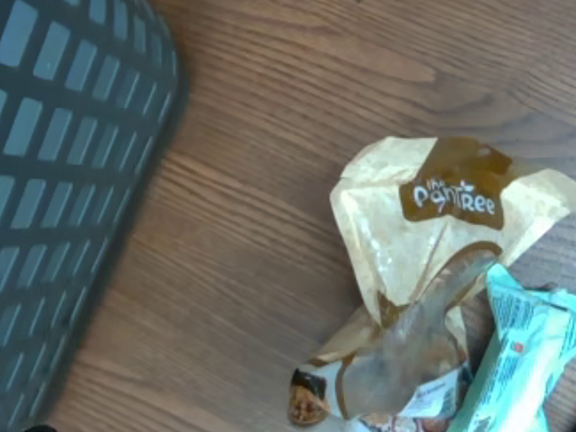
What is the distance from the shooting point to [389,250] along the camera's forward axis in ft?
0.98

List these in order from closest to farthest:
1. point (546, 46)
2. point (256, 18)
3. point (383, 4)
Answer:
point (546, 46) < point (383, 4) < point (256, 18)

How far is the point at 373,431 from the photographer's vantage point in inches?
12.93

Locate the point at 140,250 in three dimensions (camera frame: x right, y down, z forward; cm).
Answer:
(-10.6, 2.6, 43.7)

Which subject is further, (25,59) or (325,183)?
(325,183)

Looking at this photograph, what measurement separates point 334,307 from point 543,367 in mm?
145

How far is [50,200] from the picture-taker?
12.06 inches

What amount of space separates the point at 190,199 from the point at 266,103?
3.44 inches

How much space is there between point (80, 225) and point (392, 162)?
7.26 inches

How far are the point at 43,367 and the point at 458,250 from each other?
27.6cm

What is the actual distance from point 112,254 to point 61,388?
11.7cm

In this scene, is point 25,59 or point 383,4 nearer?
point 25,59

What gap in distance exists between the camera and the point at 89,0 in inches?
10.87

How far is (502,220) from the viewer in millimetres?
322

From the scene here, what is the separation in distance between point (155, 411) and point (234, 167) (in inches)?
7.43

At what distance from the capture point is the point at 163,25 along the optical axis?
1.249 feet

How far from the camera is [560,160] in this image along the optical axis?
0.36 m

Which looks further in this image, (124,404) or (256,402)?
(124,404)

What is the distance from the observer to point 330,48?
403mm

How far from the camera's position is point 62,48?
0.883 feet

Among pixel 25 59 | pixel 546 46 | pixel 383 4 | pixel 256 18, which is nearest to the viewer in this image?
pixel 25 59

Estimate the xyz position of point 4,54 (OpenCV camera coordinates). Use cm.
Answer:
(-10.7, -6.1, 23.9)

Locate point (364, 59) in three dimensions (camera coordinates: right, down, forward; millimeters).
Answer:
(53, -106, 396)
